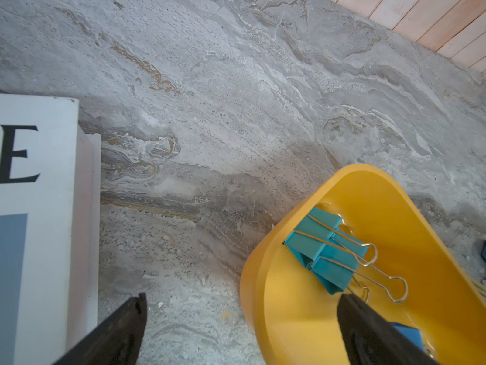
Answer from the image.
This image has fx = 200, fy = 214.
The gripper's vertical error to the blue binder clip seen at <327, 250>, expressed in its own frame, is 4.2 cm down.
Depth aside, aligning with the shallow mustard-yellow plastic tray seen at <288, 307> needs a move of 3.8 cm to the right and 7.9 cm down.
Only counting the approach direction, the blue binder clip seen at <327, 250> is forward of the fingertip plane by 7.4 cm.
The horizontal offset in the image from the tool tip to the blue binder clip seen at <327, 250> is 7.4 cm to the right.
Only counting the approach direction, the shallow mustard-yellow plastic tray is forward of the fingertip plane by 4.9 cm.
